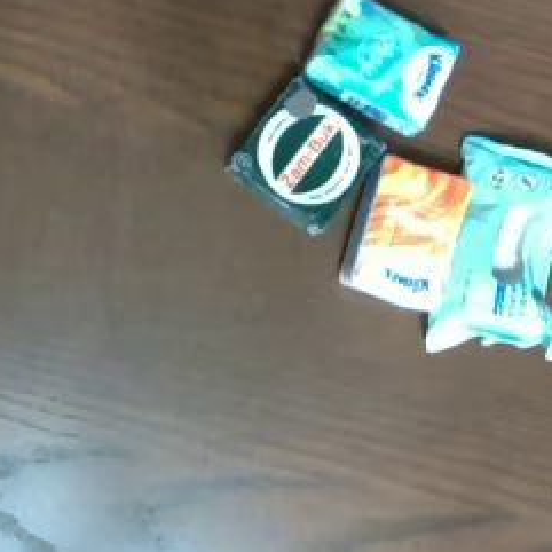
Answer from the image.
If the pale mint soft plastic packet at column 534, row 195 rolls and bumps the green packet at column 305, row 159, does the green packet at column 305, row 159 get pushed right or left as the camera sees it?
left

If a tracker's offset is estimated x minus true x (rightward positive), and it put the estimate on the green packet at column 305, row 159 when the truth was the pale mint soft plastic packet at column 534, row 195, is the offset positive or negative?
negative

